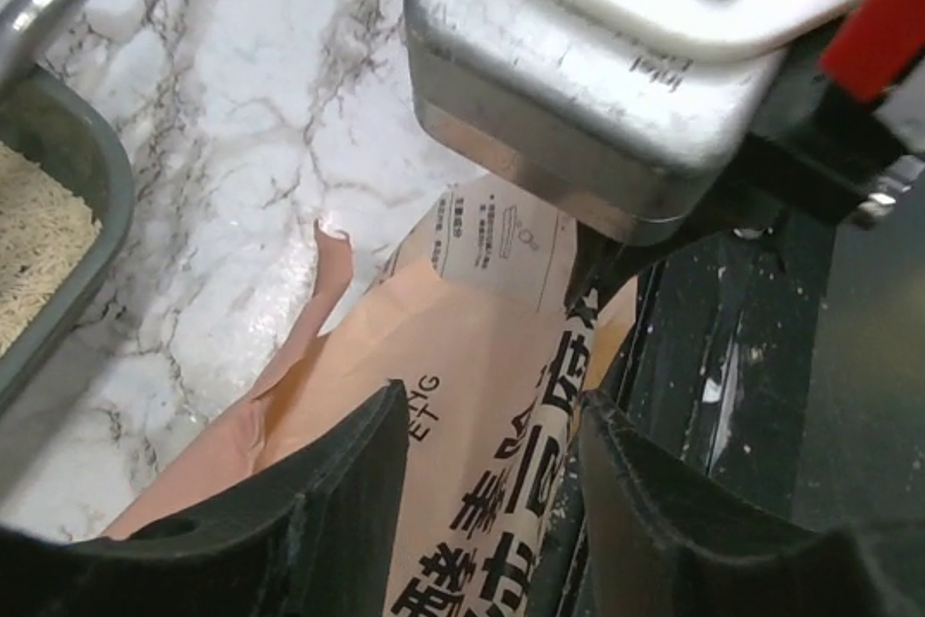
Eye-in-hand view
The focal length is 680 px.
| the silver scoop near (37,16) offset from gripper (L/R) (mm; count left as positive) | 190 |
| the paper near (460,321) separation from fingertips (mm) | 105 |
